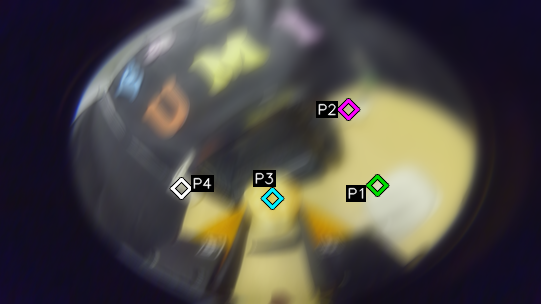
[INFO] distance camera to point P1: 206 mm
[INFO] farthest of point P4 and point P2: point P4
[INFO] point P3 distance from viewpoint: 130 mm
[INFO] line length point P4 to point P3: 549 mm
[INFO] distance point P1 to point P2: 334 mm
